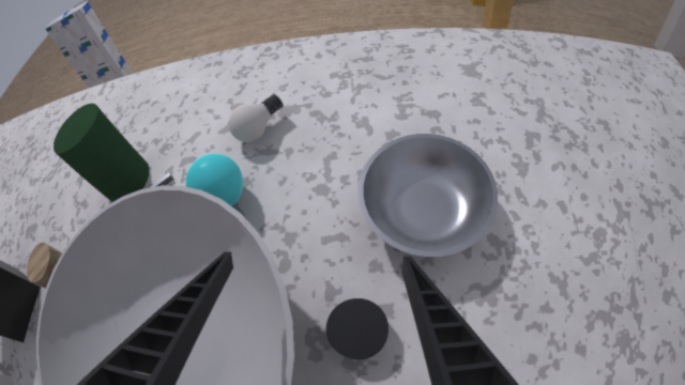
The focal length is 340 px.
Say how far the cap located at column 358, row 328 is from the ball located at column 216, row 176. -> about 12 centimeters
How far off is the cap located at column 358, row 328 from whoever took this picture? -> about 16 centimeters
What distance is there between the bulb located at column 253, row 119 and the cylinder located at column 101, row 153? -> about 12 centimeters
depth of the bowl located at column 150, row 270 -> about 20 centimeters
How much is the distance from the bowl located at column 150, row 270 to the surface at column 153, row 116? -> about 17 centimeters
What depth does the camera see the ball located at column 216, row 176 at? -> about 20 centimeters
